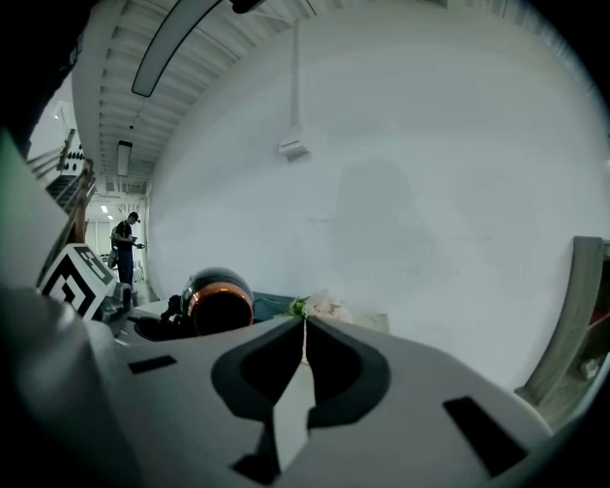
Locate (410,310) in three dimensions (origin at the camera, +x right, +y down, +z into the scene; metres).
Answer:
(0.268, 0.171, 0.307)

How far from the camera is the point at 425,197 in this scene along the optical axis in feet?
0.93

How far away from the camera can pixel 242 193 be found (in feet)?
1.82

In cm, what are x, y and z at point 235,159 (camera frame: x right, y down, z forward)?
(-31.6, -38.4, 57.4)

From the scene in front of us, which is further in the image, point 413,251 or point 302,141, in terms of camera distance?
point 302,141

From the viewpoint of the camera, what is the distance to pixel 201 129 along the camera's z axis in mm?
773

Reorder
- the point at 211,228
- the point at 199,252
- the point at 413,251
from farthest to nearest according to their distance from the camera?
the point at 199,252 → the point at 211,228 → the point at 413,251

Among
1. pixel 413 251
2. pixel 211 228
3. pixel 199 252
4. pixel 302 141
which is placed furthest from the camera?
pixel 199 252

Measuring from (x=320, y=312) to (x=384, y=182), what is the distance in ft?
1.11

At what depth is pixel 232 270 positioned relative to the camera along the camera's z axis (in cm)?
60.4

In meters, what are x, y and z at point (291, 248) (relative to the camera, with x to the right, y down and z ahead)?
(-0.041, 0.014, 0.459)

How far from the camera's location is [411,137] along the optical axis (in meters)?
0.28

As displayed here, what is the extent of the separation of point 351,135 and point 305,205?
25.3 centimetres

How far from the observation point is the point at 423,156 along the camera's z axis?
0.898ft

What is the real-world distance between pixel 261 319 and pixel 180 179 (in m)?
1.27

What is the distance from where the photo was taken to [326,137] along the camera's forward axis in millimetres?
386

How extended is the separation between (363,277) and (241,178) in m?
0.59

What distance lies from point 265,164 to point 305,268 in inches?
15.93

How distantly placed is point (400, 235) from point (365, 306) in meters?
0.21

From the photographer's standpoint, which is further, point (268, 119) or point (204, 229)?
point (204, 229)

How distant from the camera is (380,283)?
1.128 ft

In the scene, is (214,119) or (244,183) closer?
(244,183)

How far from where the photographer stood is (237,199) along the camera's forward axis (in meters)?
0.57
